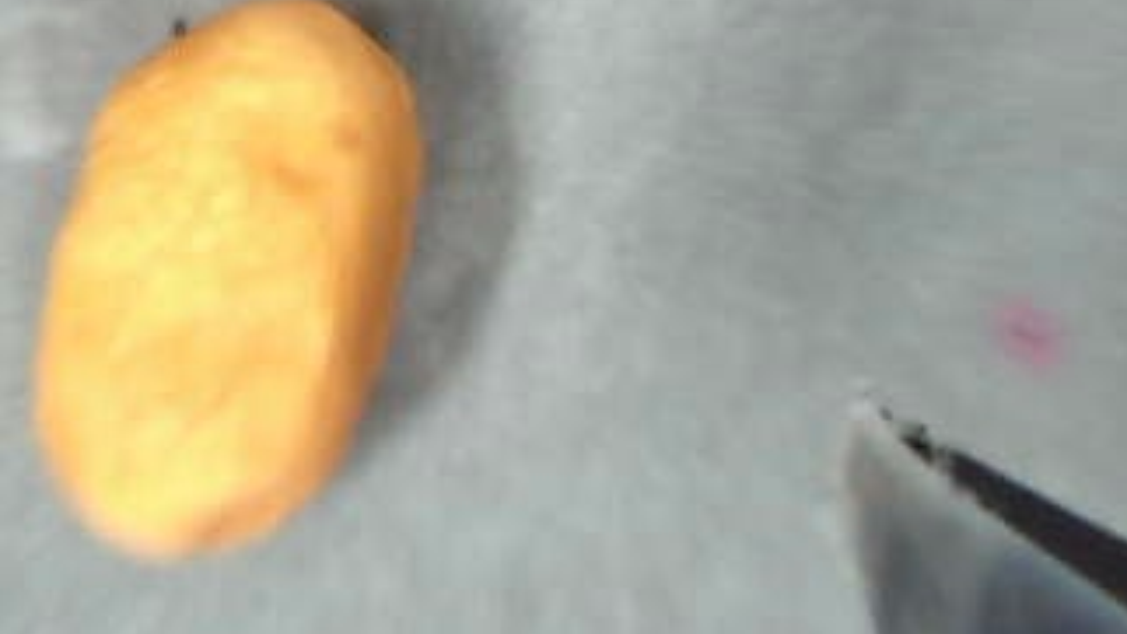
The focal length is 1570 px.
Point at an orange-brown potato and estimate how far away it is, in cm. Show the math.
Location: (239, 229)
Endpoints: (139, 555), (313, 0)
Size in pixels = √((313 − 139)² + (555 − 0)²) = 582 px
Real size ≈ 9.2 cm
Depth = focal length × real size ÷ size in pixels = 1570 × 9.2 ÷ 582 = 24.8 cm
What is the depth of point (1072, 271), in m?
0.261
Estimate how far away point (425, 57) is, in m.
0.292
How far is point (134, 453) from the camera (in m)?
0.237
